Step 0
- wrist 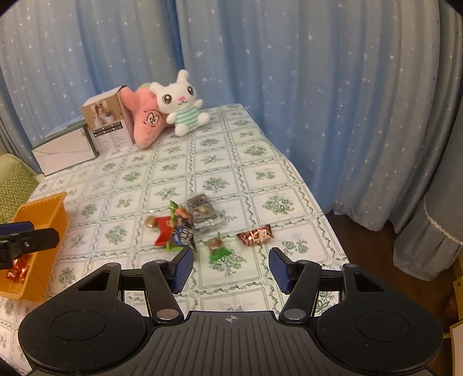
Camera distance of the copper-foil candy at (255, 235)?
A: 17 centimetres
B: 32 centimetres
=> B: 32 centimetres
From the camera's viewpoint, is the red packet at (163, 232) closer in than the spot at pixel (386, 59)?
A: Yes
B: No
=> A: Yes
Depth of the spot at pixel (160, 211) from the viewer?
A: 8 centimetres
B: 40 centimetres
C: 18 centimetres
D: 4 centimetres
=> B: 40 centimetres
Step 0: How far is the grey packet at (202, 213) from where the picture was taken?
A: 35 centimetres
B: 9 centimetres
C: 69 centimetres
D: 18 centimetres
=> A: 35 centimetres
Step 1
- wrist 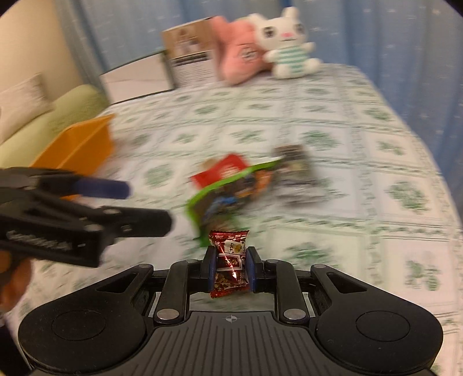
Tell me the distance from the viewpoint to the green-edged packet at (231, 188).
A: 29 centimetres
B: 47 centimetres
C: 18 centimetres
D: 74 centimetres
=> C: 18 centimetres
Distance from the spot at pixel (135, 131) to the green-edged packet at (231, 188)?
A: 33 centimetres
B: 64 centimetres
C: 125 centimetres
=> A: 33 centimetres
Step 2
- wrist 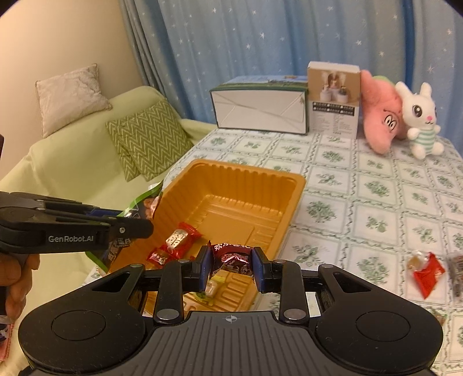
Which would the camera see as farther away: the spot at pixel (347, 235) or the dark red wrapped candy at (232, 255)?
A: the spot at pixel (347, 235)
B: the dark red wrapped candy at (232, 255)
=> A: the spot at pixel (347, 235)
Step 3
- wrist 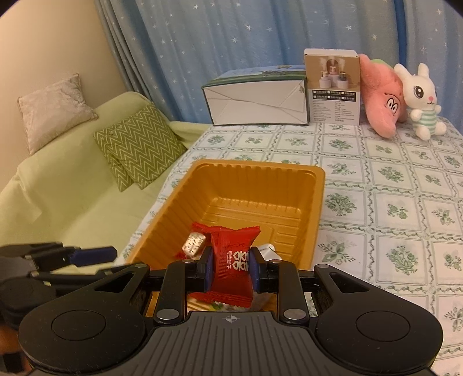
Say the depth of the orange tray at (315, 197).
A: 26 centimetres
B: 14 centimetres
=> A: 26 centimetres
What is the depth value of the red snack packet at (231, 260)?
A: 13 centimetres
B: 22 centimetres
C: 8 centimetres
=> A: 13 centimetres
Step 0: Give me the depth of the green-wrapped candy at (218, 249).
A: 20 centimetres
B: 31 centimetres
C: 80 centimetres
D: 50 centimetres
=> B: 31 centimetres
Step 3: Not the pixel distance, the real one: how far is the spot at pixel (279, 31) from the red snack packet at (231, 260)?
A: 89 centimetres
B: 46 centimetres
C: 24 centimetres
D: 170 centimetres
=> A: 89 centimetres
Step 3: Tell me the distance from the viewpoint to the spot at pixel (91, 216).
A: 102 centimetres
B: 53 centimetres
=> A: 102 centimetres
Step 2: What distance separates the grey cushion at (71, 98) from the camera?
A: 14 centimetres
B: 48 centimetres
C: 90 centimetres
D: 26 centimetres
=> C: 90 centimetres
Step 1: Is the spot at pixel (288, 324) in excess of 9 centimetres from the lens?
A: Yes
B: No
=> B: No
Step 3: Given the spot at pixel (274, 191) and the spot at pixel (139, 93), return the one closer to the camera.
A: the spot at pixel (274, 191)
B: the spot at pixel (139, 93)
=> A: the spot at pixel (274, 191)
